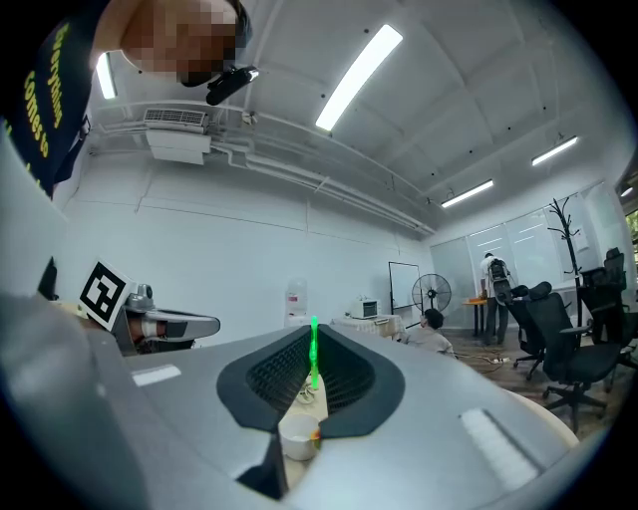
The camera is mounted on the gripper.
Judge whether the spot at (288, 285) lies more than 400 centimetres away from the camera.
Nope.
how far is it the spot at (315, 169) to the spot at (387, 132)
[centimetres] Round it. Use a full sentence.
Taking depth into account, the spot at (315, 169) and the spot at (387, 132) are 148 centimetres apart.
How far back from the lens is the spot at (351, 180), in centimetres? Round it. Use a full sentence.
Looking through the camera, the spot at (351, 180) is about 299 centimetres away.
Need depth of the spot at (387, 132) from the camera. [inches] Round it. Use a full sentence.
The spot at (387, 132) appears at a camera distance of 83 inches.
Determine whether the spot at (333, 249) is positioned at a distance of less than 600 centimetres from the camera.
Yep.
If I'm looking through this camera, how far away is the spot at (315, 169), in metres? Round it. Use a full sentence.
The distance between the lens and the spot at (315, 169) is 2.62 metres.
